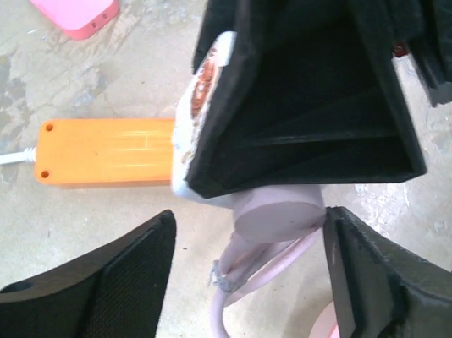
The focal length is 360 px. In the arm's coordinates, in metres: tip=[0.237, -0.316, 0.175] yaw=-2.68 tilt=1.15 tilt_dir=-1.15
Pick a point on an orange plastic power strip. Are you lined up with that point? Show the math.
Orange plastic power strip: pixel (96, 152)
Going straight down, the gripper lands at: (255, 213)
Error right in the image ≈ -0.117 m
Error up in the image ≈ 0.061 m
Image right, in the arm's axes = (cos(yaw), sin(yaw)) = (cos(-2.68), sin(-2.68)) = (-0.895, -0.445)
Image up, in the arm's axes = (-sin(yaw), cos(yaw)) = (0.445, -0.895)
Move = error right * image right + error up * image up = -0.117 * (-0.895, -0.445) + 0.061 * (0.445, -0.895) = (0.132, -0.003) m
Goal = tip + move = (0.237, -0.316) + (0.132, -0.003) = (0.369, -0.319) m
Length of the move = sqrt(0.132^2 + (-0.003)^2) = 0.132 m
Lined up (within 0.02 m)? 0.132 >= 0.02, so no
